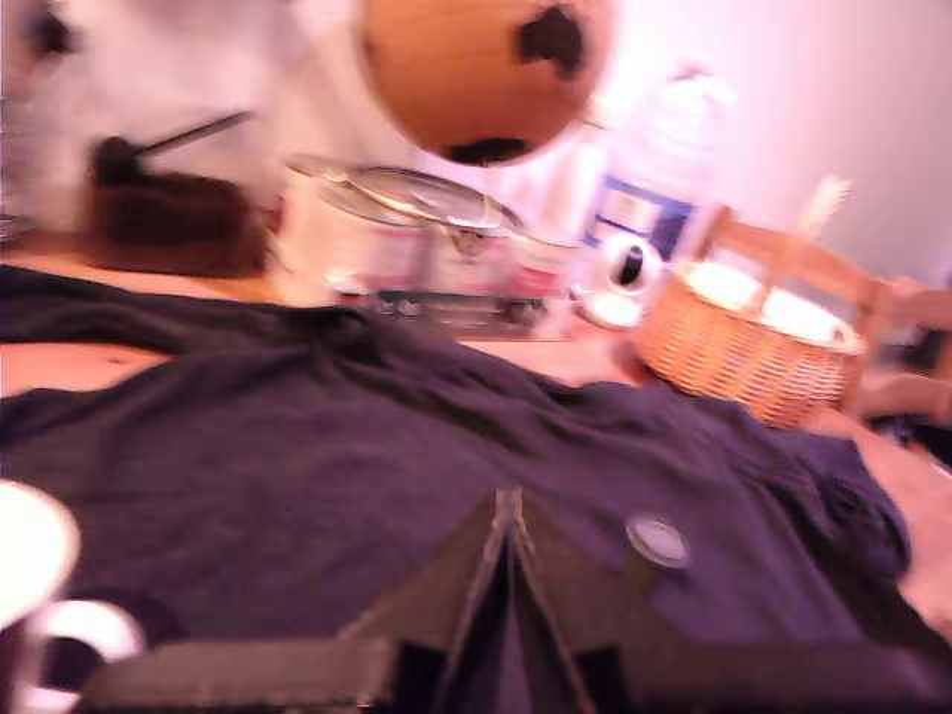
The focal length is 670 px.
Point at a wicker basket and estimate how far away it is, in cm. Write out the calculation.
Position in the image: (719, 348)
Edges: (651, 307), (843, 386)
Apparent span = √((843 − 651)² + (386 − 307)²) = 208 px
Physical span ≈ 21.4 cm
Depth = focal length × physical span / apparent span = 670 × 21.4 / 208 = 68.9 cm
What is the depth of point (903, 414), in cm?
91.6
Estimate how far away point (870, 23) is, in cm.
105.6
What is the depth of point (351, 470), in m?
0.442
